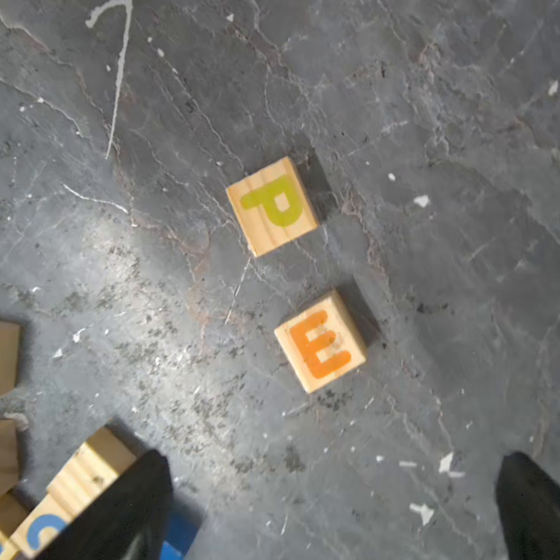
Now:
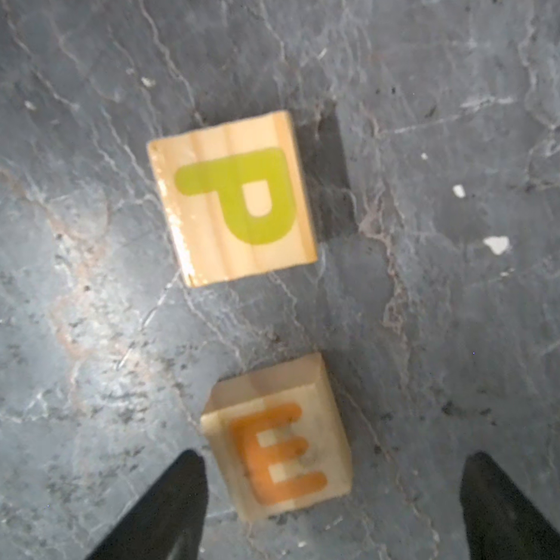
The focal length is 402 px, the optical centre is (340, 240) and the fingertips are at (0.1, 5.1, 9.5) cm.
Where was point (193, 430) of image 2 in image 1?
[272, 355]
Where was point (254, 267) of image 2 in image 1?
[286, 238]
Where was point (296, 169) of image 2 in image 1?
[298, 182]
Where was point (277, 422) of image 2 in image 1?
[315, 324]
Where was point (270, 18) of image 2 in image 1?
[273, 116]
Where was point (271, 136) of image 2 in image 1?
[283, 169]
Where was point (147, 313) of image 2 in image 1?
[236, 287]
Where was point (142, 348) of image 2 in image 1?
[236, 309]
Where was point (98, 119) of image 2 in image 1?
[198, 188]
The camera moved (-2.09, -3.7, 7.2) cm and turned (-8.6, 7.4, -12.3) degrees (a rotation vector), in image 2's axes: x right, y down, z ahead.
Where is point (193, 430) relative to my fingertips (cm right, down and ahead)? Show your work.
Same point in image 1: (272, 355)
Lens distortion: small
Without the rotation = (272, 355) rotated by (8.6, -7.4, 12.3) degrees = (203, 272)
Disparity in y = 272 − 430 = -158 px
Pixels from centre = 272 − 240 = 32 px
Depth = (focal length × move down − pixels from centre × move ahead) ÷ disparity = (402 × (-3.7) − 32 × 7.2) ÷ (-158) = (-1487.4 − 230.4) ÷ (-158) = -1717.8 ÷ (-158) = 10.9 cm
Right of the camera ≈ -4.0 cm
Down from the camera ≈ 4.8 cm
From the fingertips = (right, down, depth) − fingertips = (-4.0, 4.8, 10.9) − (0.1, 5.1, 9.5) = (-4.1, -0.3, 1.4) cm
Would the fingertips close on that exact spot? maybe
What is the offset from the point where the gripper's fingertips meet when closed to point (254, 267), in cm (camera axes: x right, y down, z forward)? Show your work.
Same point in image 1: (286, 238)
Lens distortion: small
Without the rotation = (286, 238) rotated by (8.6, -7.4, 12.3) degrees = (239, 159)
Disparity in y = 159 − 267 = -108 px
Pixels from centre = 159 − 240 = -81 px
Depth = (focal length × move down − pixels from centre × move ahead) ÷ disparity = (402 × (-3.7) − (-81) × 7.2) ÷ (-108) = (-1487.4 − (-583.2)) ÷ (-108) = -904.2 ÷ (-108) = 8.4 cm
Right of the camera = (x − centre x) × depth ÷ focal length = (254 − 340) × 8.4 ÷ 402 = -1.8 cm
Down from the camera = (y − centre y) × depth ÷ focal length = (267 − 240) × 8.4 ÷ 402 = 0.6 cm
From the fingertips = (right, down, depth) − fingertips = (-1.8, 0.6, 8.4) − (0.1, 5.1, 9.5) = (-1.9, -4.5, -1.1) cm
Would the fingertips close on that exact spot? no
